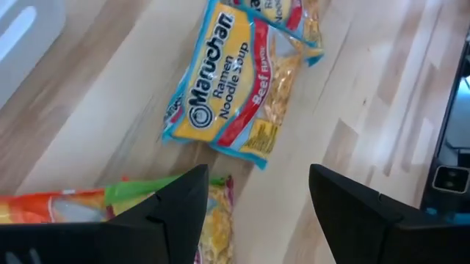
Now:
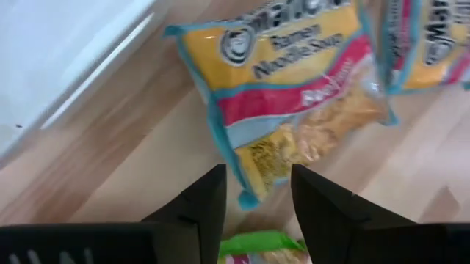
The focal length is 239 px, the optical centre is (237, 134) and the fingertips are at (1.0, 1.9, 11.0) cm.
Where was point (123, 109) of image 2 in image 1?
[44, 99]
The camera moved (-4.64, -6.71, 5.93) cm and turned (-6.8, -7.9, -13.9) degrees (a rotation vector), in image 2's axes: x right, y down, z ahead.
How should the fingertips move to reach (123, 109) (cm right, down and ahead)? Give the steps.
Same point in image 1: (44, 99)
Lens distortion: small
Without the rotation = (44, 99) rotated by (6.8, 7.9, 13.9) degrees = (104, 35)
Shift in y = 35 - 109 = -74 px
Pixels from centre = 35 - 134 = -99 px
Depth = (focal length * move down - pixels from centre * move ahead) / shift = (239 * (-6.71) - (-99) * 5.93) / (-74) = (-1603.69 - (-587.07)) / (-74) = -1016.62 / (-74) = 13.7 cm
Right of the camera = (x - centre x) * depth / focal length = (123 - 237) * 13.7 / 239 = -6.5 cm
Down from the camera = (y - centre y) * depth / focal length = (109 - 134) * 13.7 / 239 = -1.4 cm
From the fingertips = (right, down, depth) - fingertips = (-6.5, -1.4, 13.7) - (1.0, 1.9, 11.0) = (-7.5, -3.3, 2.7) cm
Is that point where the fingertips would close? no
